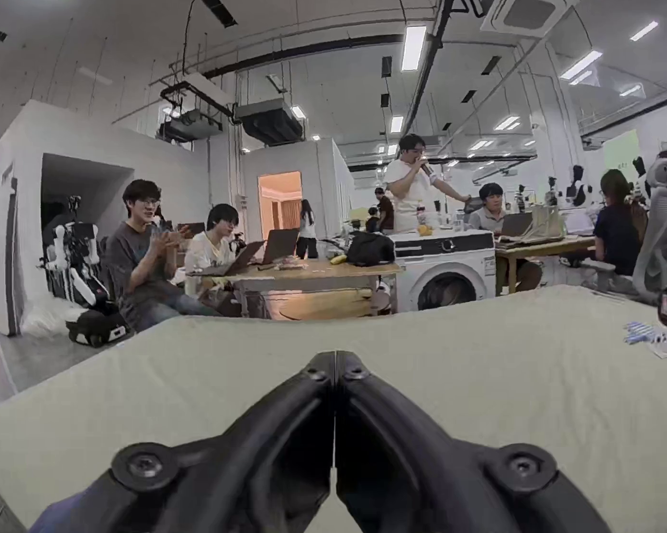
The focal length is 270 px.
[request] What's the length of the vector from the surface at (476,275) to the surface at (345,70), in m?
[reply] 6.89 meters.
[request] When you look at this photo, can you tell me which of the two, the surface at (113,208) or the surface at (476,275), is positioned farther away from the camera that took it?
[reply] The surface at (113,208).
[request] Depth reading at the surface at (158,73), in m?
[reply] 4.48 meters.
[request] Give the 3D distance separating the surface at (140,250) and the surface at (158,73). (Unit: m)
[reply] 6.26 meters.
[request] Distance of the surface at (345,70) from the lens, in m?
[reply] 5.89 meters.
